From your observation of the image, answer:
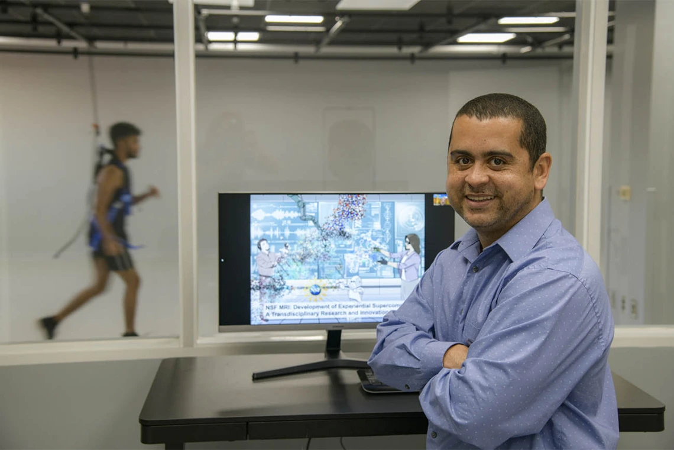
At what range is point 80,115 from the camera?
2525 millimetres

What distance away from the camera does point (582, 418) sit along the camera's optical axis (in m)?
1.25

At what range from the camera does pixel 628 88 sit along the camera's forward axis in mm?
2770

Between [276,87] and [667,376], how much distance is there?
7.01 ft

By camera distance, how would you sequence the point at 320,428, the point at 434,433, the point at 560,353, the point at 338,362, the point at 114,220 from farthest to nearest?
the point at 114,220 > the point at 338,362 > the point at 320,428 > the point at 434,433 > the point at 560,353

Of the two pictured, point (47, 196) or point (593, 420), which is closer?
point (593, 420)

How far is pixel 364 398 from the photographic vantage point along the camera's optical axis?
6.13 ft

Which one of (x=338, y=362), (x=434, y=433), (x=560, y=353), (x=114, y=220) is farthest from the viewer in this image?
(x=114, y=220)

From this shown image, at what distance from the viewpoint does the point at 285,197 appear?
219cm

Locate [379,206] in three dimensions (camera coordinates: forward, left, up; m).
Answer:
(2.22, -0.15, 0.07)

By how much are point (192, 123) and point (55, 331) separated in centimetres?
104

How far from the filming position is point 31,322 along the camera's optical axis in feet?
8.32

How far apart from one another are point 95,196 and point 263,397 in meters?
1.22

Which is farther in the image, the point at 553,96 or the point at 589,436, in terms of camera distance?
the point at 553,96

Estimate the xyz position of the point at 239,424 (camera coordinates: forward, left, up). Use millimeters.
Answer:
(1708, 273, -561)

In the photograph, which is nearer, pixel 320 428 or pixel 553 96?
pixel 320 428

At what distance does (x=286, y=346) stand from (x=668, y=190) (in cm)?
189

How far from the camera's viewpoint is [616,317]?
111 inches

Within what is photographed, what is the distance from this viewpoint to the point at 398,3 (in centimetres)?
266

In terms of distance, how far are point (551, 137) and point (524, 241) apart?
160 centimetres

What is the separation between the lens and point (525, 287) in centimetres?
123

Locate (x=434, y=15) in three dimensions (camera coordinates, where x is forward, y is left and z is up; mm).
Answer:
(2713, -436, 936)

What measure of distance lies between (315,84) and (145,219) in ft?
3.08
